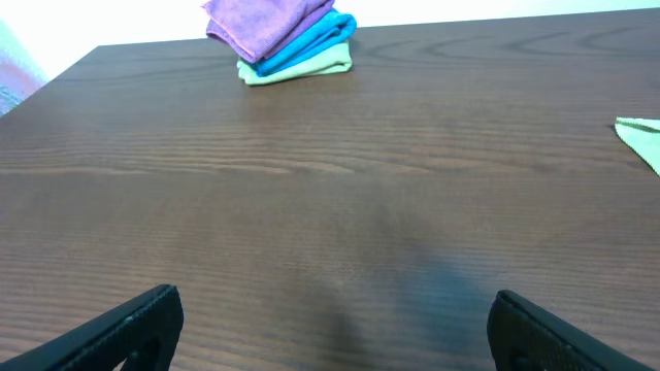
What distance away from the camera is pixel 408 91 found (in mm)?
407

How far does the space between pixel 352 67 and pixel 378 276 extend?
1.046 ft

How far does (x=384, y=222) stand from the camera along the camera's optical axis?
0.909 feet

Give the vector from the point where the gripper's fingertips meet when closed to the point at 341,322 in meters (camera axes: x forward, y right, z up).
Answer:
(0.129, 0.007, -0.057)

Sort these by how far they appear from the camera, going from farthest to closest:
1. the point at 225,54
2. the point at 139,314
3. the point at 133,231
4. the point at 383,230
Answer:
the point at 225,54, the point at 133,231, the point at 383,230, the point at 139,314

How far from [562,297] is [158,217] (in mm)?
328

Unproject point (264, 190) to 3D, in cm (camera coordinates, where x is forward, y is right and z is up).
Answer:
(31.7, -6.4, -0.4)

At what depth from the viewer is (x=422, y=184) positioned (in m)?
0.300

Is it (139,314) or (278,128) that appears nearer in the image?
(139,314)

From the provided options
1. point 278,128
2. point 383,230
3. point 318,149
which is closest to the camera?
point 383,230

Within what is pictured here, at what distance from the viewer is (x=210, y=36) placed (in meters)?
0.420

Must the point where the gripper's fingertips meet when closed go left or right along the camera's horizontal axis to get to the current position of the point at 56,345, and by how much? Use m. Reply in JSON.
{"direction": "left", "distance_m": 0.049}

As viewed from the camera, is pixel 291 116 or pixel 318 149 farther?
pixel 291 116

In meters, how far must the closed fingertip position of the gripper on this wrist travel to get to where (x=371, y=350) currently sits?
0.136

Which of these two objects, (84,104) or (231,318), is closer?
(231,318)

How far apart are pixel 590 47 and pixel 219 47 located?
547mm

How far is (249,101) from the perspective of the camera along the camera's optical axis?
1.411 feet

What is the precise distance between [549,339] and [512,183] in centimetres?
24.8

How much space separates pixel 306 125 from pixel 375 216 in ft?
0.500

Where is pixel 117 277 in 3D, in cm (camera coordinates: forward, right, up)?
(26.7, -17.3, -7.4)

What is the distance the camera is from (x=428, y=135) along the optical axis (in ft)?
1.135

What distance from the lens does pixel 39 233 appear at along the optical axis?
1.018 feet

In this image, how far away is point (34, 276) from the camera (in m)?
0.277

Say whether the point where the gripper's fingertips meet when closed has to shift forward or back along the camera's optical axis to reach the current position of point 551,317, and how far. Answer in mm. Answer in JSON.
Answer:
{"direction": "back", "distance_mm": 20}

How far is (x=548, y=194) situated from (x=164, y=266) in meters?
0.322

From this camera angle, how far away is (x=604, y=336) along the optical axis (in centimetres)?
20.0

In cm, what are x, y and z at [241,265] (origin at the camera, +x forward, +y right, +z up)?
(26.3, -7.1, -6.2)
